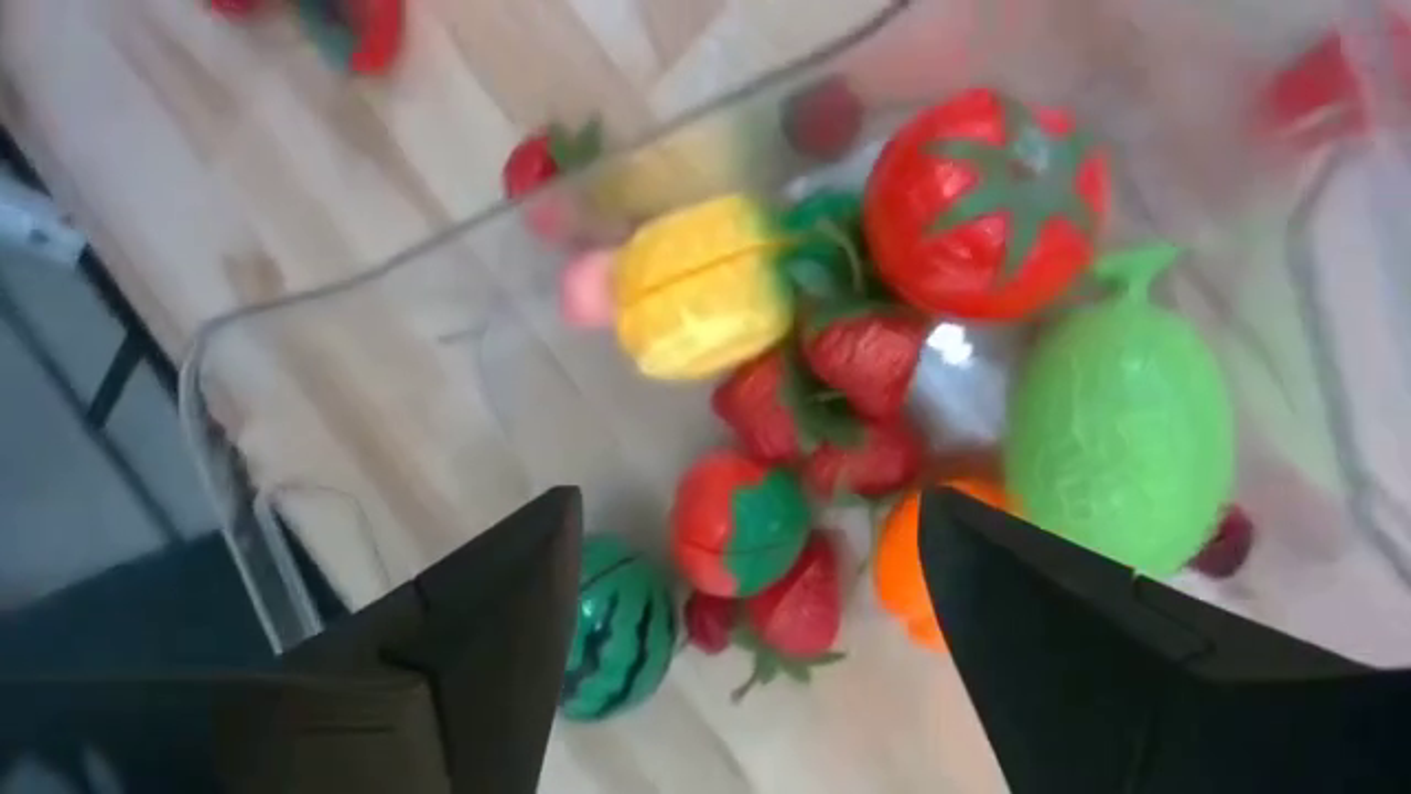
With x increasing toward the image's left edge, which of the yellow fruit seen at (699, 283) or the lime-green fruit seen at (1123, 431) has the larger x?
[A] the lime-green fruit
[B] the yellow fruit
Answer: [B] the yellow fruit
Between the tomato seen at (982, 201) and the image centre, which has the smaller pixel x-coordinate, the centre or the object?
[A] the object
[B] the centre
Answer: [B] the centre
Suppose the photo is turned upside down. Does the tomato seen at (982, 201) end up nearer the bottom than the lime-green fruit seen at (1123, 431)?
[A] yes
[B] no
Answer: [A] yes
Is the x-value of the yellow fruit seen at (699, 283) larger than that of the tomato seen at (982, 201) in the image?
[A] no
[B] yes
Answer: [A] no
